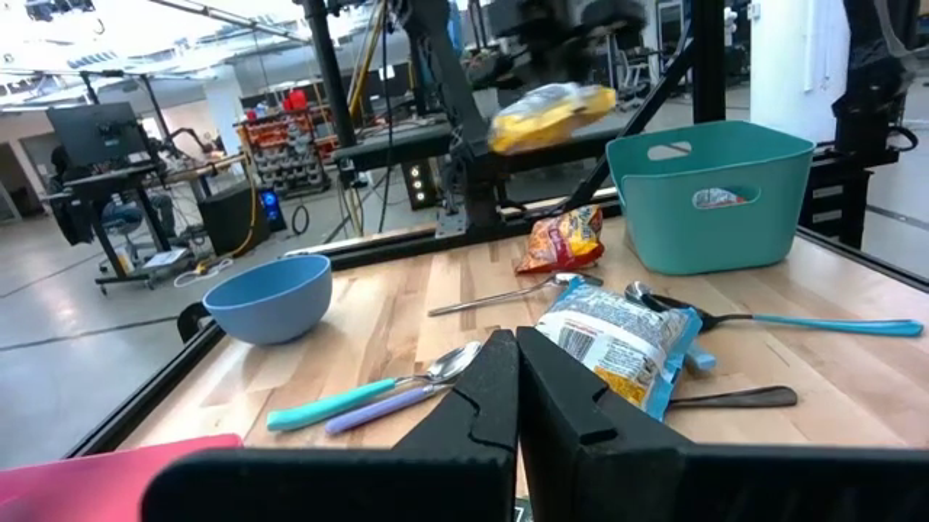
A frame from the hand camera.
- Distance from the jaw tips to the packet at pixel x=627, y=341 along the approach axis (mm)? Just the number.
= 192
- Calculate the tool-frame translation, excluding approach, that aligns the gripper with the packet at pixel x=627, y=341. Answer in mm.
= right: 99 / down: 105
